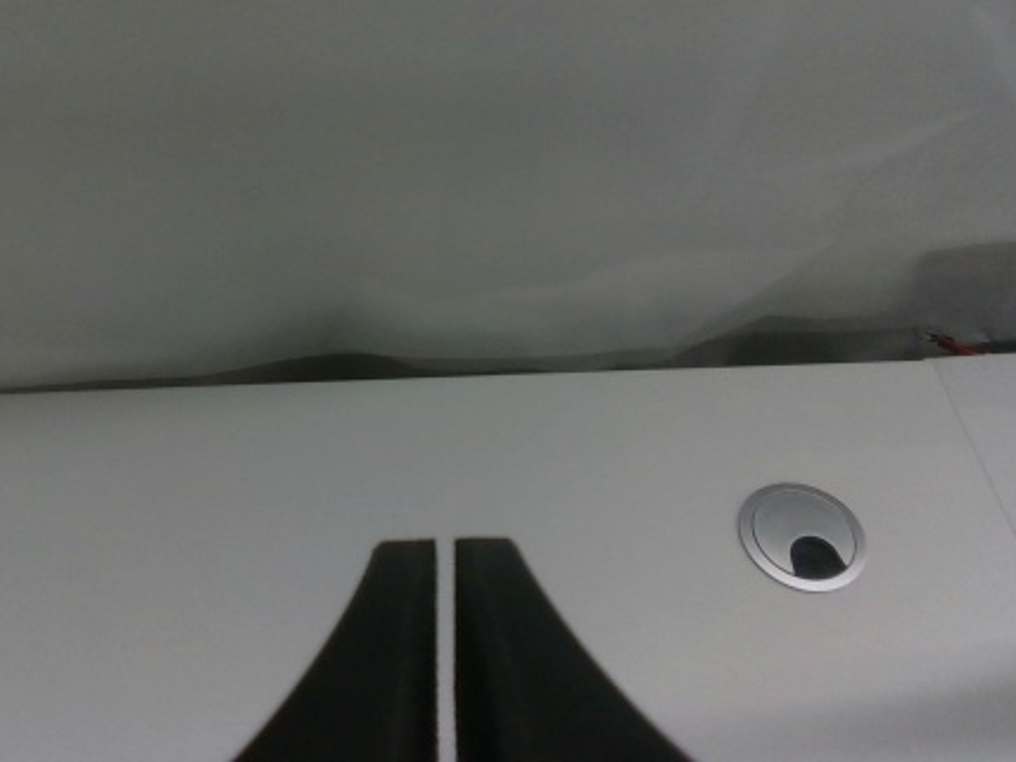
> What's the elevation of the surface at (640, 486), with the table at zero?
approx. 0 millimetres
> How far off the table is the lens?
approx. 411 millimetres
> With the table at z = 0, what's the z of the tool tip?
approx. 307 millimetres
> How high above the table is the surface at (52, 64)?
approx. 195 millimetres
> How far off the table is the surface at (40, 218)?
approx. 116 millimetres
